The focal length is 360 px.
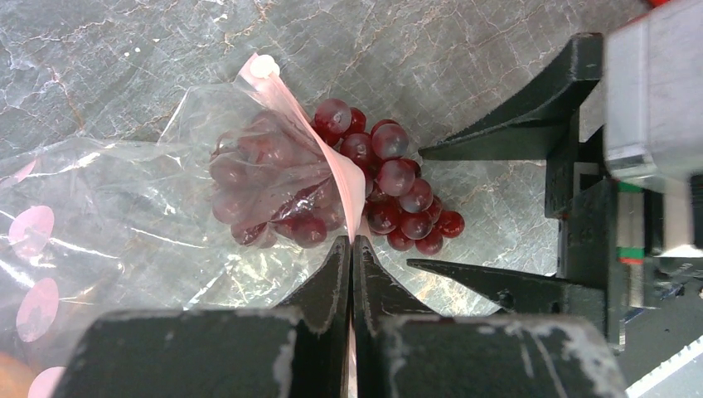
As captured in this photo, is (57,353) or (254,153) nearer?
(254,153)

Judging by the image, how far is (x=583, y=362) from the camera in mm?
31

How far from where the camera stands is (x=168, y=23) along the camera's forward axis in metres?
0.236

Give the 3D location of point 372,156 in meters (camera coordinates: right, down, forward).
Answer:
(0.009, -0.024, 0.199)

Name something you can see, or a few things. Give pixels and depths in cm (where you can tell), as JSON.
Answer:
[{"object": "zip-top bag", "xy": [125, 208], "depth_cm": 23.7}, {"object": "zipper", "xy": [292, 109]}]

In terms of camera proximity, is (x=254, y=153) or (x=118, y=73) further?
(x=118, y=73)

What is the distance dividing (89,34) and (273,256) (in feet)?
0.615

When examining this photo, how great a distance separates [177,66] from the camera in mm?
238

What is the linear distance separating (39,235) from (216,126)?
0.133 m

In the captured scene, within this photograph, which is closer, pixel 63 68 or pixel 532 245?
pixel 63 68

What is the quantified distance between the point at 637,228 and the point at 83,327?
31.1 cm

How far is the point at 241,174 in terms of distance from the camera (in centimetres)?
20.6

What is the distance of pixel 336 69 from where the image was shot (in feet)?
0.837

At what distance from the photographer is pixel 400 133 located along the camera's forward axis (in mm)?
192

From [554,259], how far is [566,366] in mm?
298

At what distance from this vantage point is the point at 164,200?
9.43 inches

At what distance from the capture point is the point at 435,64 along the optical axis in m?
0.267

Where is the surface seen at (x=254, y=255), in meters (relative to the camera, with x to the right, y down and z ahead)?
(-0.072, 0.039, 0.251)
